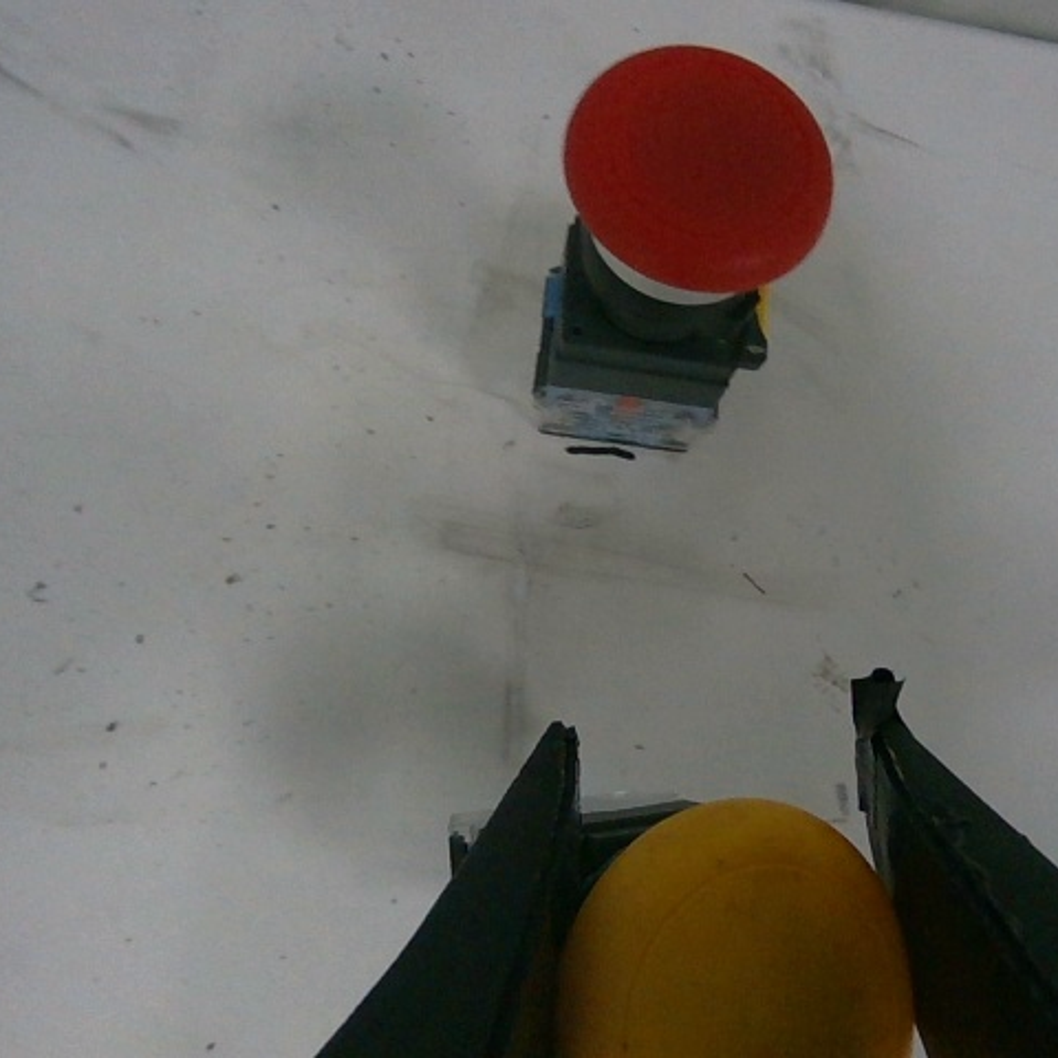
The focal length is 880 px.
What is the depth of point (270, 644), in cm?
16.6
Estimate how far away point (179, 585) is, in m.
0.166
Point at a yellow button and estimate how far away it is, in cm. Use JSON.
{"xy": [726, 935], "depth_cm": 7.5}
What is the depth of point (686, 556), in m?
0.183
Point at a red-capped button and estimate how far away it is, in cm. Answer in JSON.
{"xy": [668, 223], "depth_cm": 11.6}
